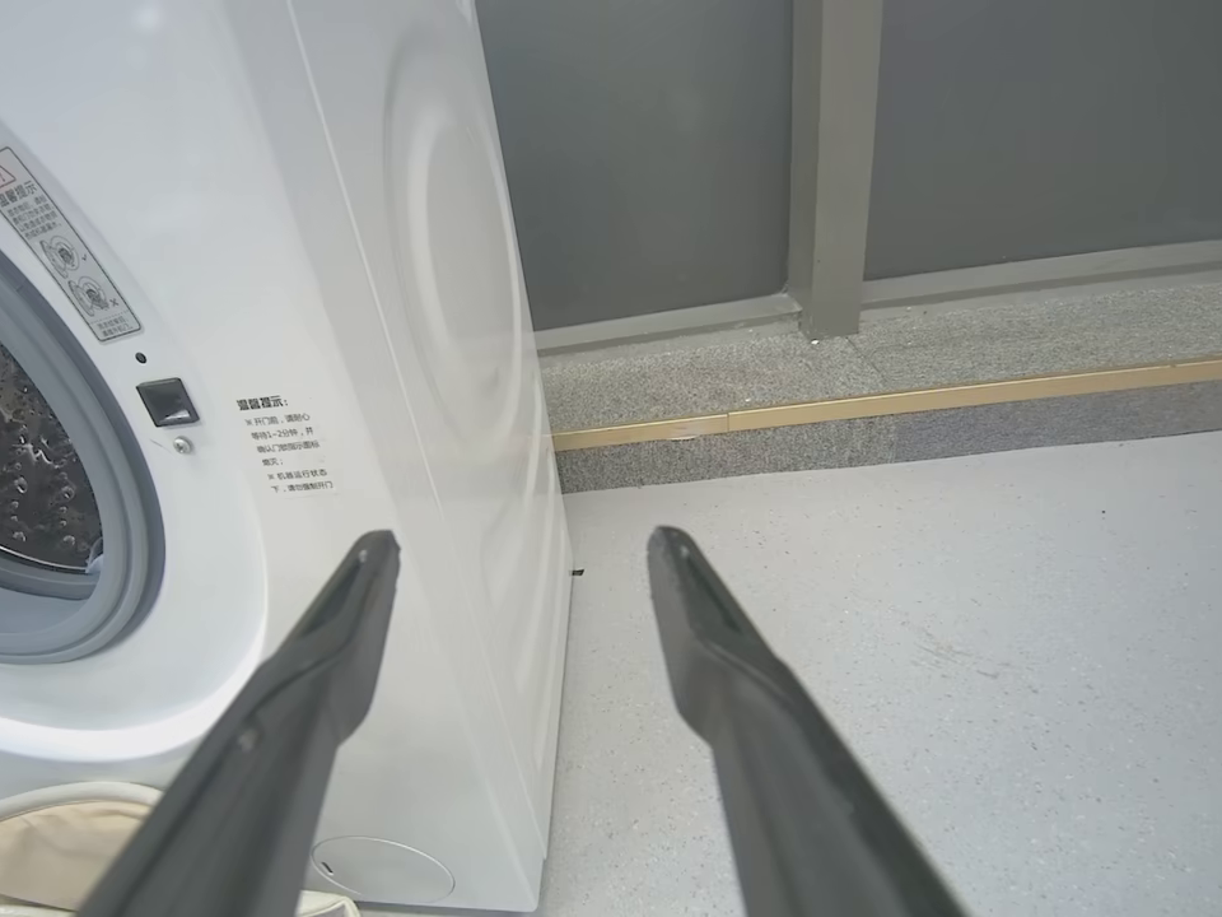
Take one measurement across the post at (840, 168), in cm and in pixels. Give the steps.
Physical size ≈ 11.8 cm
Edge pixels: (791, 168), (871, 169)
Size in the image = √((871 − 791)² + (169 − 168)²) = 80 px
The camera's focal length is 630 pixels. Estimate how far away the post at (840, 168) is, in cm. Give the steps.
Depth = focal length × physical size / size in the image = 630 × 11.8 / 80 = 92.9 cm
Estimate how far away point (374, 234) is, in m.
0.284
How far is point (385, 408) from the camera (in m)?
0.284
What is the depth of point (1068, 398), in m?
0.851
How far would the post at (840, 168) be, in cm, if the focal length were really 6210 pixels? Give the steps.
Depth = focal length × physical size / size in the image = 6210 × 11.8 / 80 = 916.0 cm
